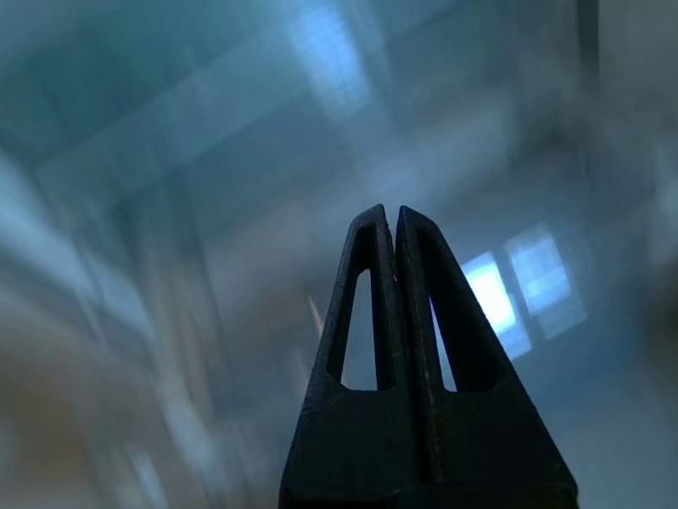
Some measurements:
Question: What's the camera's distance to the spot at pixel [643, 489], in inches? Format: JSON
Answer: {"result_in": 41.7}

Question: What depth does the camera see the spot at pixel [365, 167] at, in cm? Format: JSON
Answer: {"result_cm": 59.0}

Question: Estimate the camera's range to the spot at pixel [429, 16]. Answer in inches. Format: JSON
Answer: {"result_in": 19.3}

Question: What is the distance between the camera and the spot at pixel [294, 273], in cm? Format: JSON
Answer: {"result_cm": 63.2}

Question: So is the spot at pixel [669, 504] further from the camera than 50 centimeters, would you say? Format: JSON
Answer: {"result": true}

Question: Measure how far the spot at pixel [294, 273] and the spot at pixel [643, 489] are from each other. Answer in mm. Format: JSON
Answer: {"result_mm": 884}

